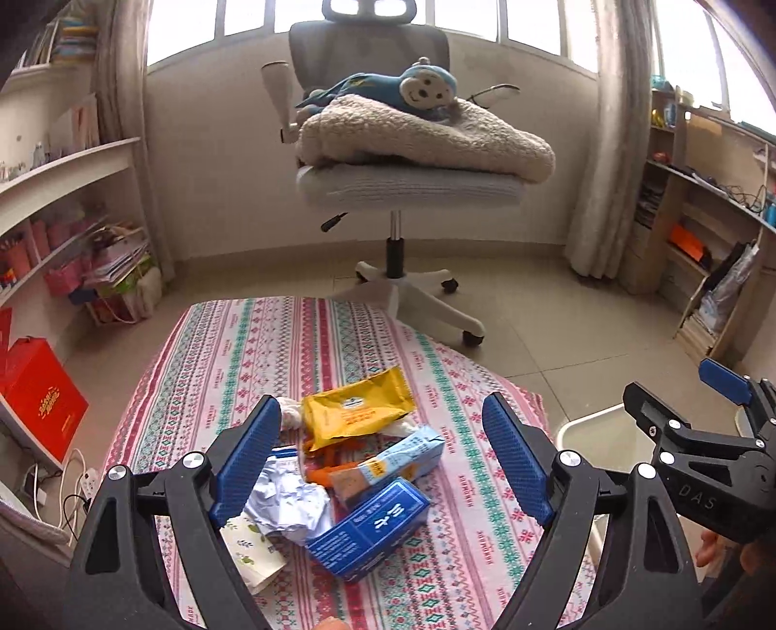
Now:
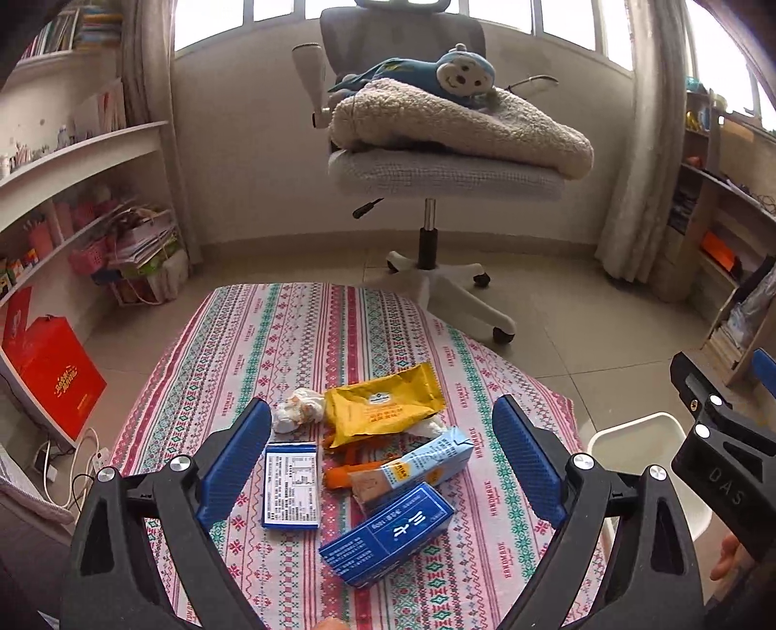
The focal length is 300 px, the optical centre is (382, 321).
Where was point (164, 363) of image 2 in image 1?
[146, 380]
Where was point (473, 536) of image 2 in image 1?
[452, 527]
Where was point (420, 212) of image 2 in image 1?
[386, 222]
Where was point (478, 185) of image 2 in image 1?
[440, 196]
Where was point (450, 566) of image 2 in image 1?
[433, 556]
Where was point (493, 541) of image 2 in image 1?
[472, 530]
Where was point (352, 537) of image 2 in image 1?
[337, 531]
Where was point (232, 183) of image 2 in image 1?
[203, 200]
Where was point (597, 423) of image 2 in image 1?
[570, 415]
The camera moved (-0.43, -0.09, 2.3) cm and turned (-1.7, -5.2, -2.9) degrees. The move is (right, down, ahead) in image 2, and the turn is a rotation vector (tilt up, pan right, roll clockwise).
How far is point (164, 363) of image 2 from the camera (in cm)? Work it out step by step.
Match in image 1: (146, 380)
Lens distortion: too large to triangulate
Estimated depth ≈ 41.2 cm
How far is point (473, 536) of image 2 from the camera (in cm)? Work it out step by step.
Match in image 1: (452, 527)
Lens distortion: too large to triangulate
Estimated depth ≈ 22.8 cm
